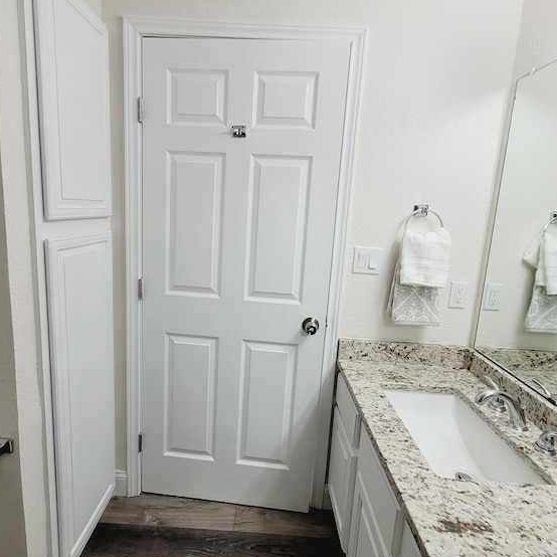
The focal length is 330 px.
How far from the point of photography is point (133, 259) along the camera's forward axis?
4.66 ft

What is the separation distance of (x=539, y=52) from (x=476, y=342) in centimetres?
113

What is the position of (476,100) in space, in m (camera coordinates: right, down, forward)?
(0.79, -0.72, 1.32)

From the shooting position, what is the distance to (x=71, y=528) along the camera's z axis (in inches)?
49.1

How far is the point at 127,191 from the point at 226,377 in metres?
0.93

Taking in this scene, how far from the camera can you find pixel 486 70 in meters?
1.29

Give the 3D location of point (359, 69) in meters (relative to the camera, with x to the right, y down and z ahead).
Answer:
(0.32, -0.82, 1.27)

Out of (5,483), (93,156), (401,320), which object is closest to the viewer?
(5,483)

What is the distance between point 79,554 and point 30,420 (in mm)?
767

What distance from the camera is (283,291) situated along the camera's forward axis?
1.44m

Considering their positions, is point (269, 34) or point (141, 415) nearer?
point (269, 34)

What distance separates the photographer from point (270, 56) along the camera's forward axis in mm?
1256

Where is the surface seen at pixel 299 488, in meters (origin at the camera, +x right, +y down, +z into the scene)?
(0.10, 1.01, 1.64)

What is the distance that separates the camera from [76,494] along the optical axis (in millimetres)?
1267

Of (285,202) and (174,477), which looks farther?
(174,477)

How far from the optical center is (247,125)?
1305 mm

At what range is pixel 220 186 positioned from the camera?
53.6 inches

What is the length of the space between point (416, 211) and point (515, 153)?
0.40m

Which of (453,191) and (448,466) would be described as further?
(453,191)

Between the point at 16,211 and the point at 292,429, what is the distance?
1378mm

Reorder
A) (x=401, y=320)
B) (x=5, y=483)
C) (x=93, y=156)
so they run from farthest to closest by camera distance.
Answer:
(x=401, y=320) > (x=93, y=156) > (x=5, y=483)

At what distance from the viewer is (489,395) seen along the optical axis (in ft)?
3.54

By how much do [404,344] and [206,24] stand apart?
5.12 feet
